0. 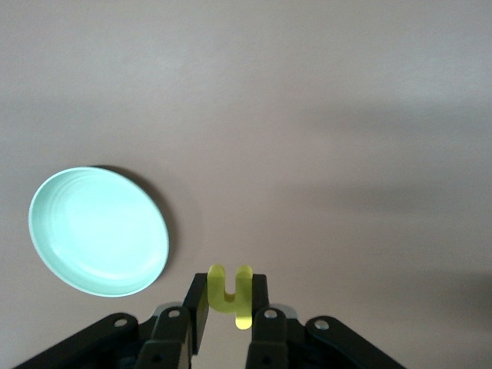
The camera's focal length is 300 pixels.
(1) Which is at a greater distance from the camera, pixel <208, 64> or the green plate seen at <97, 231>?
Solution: Probably the green plate seen at <97, 231>.
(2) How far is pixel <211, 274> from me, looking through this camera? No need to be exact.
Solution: It's roughly 143mm from the lens.
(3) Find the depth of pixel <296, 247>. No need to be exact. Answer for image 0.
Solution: Close to 420mm.
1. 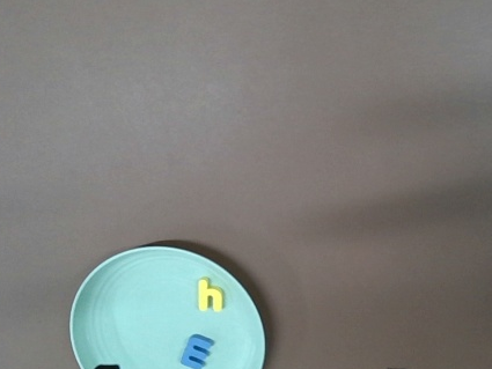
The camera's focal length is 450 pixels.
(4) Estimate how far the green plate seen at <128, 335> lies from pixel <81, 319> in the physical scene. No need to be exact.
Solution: Estimated: 50mm.
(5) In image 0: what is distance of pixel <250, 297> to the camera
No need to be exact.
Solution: Pixel <250, 297> sits about 143mm away.
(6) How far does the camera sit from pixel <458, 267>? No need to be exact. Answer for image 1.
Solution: 416mm.
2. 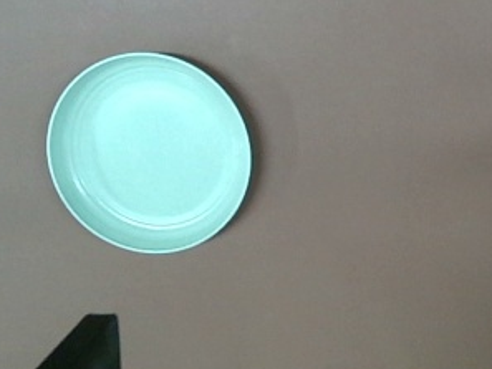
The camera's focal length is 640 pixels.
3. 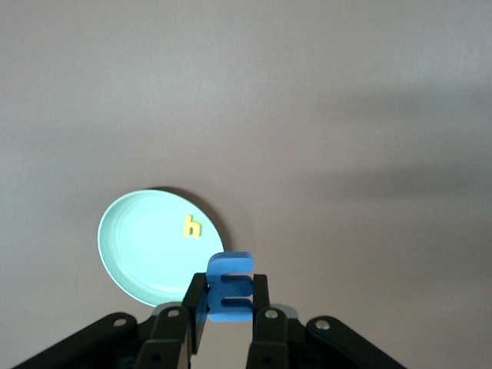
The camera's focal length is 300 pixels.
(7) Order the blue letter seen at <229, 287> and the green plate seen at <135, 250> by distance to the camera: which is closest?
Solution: The blue letter is in front.
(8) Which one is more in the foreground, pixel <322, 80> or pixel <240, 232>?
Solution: Closer: pixel <322, 80>
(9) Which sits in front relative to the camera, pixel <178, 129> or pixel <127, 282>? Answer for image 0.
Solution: Looks like pixel <178, 129>.
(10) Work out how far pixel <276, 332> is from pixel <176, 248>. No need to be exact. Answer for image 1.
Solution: Looks like 137mm.
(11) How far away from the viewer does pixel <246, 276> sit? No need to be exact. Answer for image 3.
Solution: Roughly 151mm from the viewpoint.
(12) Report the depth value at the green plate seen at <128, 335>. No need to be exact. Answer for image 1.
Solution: Roughly 476mm from the viewpoint.
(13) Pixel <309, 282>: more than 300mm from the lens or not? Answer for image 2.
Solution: yes
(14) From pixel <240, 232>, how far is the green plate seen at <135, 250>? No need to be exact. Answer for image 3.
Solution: Best guess: 177mm.
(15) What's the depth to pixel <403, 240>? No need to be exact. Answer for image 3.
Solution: 406mm.
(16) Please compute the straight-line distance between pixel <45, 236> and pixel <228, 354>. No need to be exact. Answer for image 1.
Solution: approx 224mm
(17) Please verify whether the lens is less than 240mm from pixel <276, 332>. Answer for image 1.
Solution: no
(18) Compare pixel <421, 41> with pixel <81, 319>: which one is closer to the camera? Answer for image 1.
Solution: I'd say pixel <421, 41>.
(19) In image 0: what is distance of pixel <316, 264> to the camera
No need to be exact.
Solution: Roughly 426mm.
